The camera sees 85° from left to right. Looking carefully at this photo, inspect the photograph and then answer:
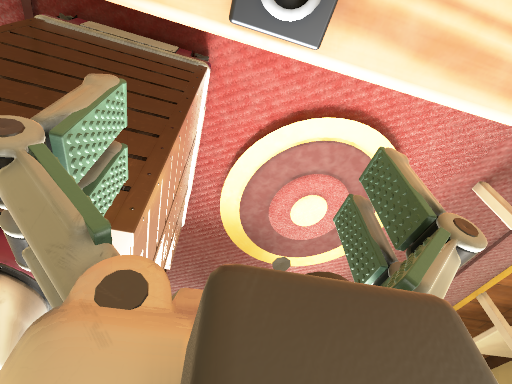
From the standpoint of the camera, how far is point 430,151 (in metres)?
1.262

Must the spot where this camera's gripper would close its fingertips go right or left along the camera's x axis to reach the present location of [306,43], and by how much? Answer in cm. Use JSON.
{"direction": "right", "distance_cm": 4.6}

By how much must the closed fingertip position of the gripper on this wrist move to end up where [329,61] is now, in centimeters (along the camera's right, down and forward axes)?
(8.0, -12.1, 15.3)

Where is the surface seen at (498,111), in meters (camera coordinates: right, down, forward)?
(0.281, -0.093, 0.322)

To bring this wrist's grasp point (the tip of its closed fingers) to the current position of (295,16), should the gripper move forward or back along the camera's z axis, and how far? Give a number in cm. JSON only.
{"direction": "forward", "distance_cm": 8.1}

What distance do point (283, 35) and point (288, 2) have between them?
0.89 inches

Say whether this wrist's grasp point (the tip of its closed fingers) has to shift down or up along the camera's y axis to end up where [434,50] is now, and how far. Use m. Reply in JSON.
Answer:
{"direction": "up", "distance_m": 0.128}

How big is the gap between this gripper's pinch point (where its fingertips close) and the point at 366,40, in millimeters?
224

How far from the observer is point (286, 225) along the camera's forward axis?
1.491m

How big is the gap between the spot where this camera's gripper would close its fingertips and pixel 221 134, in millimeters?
1104

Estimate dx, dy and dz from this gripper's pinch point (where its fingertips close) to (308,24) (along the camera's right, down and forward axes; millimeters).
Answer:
(46, -121, 89)

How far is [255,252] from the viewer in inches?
65.36

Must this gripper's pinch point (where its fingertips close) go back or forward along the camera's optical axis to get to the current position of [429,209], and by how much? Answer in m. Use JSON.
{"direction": "back", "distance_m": 0.037}

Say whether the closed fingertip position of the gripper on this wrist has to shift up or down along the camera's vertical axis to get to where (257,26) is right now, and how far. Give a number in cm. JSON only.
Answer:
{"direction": "up", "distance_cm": 11.9}

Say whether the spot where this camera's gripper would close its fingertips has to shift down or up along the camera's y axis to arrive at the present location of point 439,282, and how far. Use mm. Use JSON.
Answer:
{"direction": "down", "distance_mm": 39}

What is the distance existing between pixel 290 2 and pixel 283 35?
0.023 metres

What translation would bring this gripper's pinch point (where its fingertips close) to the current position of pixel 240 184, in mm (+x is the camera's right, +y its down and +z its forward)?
(-71, -21, 1198)

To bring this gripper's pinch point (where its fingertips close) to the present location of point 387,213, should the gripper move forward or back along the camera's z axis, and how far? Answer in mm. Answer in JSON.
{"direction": "back", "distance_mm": 20}

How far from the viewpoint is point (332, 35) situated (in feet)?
0.892

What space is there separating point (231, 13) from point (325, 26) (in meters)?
0.076
